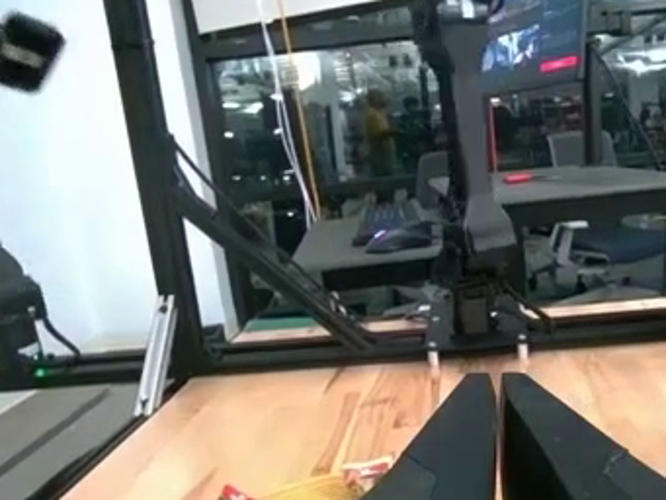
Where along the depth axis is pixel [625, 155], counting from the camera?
3343mm

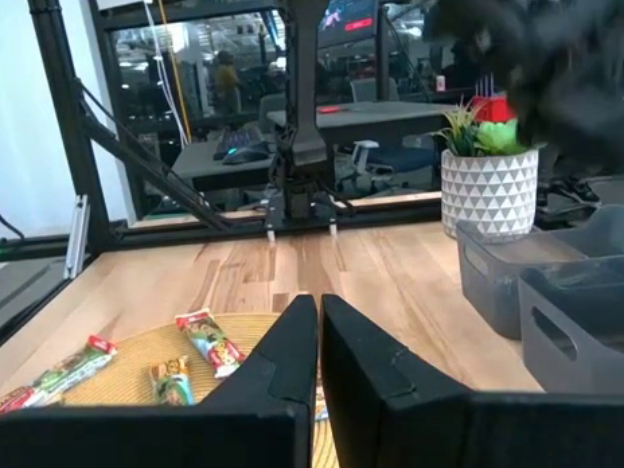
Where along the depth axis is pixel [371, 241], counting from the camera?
716mm

